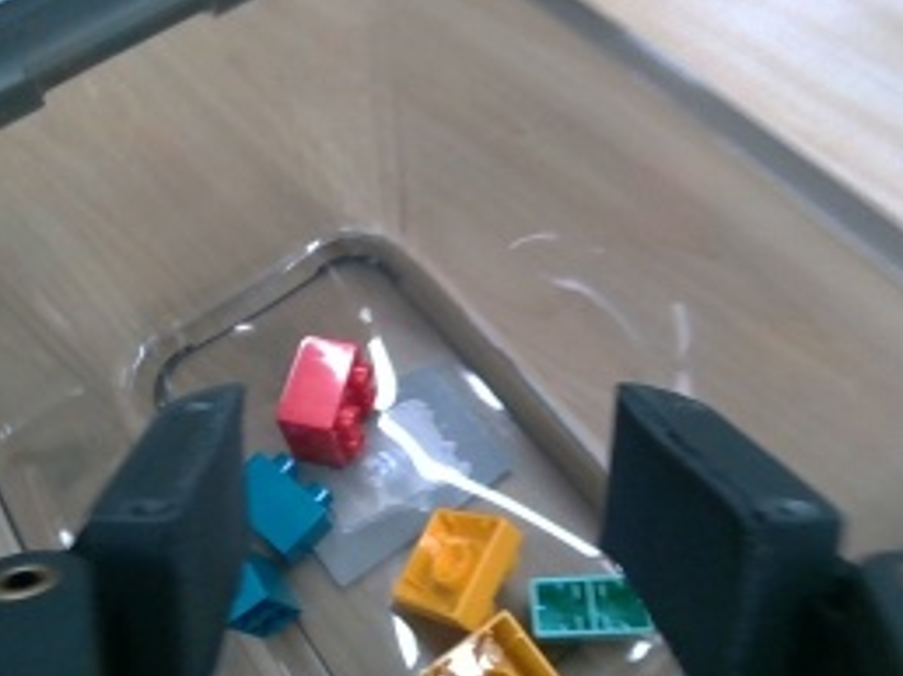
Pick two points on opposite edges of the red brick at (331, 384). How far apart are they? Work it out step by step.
Real size ≈ 4.0 cm
Endpoints: (311, 459), (343, 341)
Apparent size = √((343 - 311)² + (459 - 341)²) = 122 px
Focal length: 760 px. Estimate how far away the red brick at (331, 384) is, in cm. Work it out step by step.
Depth = focal length · real size / apparent size = 760 · 4.0 / 122 = 24.9 cm
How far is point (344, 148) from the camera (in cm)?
28.7
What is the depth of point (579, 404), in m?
0.26
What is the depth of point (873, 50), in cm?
32.7
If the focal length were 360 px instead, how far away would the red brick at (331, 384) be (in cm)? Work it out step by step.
Depth = focal length · real size / apparent size = 360 · 4.0 / 122 = 11.8 cm
